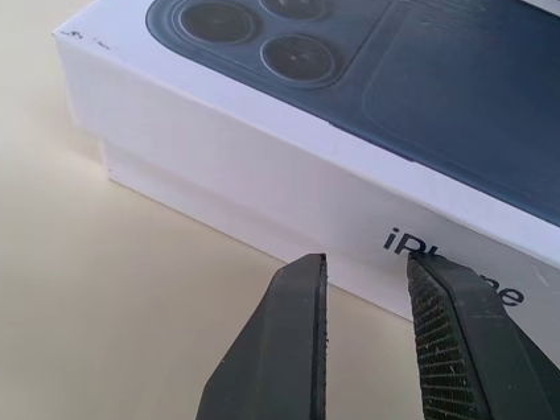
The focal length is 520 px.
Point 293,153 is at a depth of 9.7 cm.
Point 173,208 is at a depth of 13.8 cm.
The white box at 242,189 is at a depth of 11.4 cm.
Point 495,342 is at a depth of 6.6 cm.
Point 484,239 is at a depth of 9.0 cm.
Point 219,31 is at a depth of 11.1 cm.
